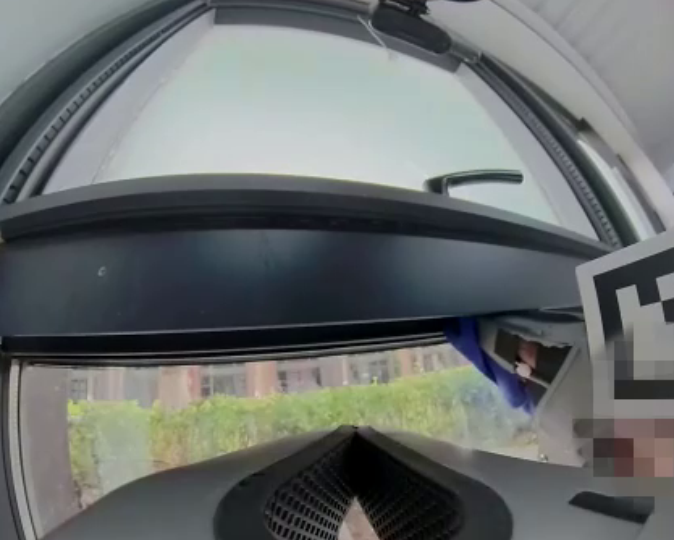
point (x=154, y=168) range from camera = 26 cm
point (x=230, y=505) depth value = 4 cm
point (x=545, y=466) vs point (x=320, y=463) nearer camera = Point (x=545, y=466)
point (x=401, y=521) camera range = 6 cm
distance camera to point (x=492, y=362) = 16 cm
